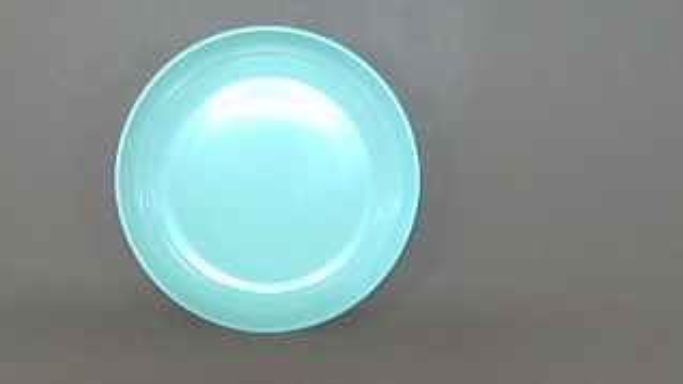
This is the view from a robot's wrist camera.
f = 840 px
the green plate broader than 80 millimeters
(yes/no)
Yes
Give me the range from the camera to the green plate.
562 millimeters
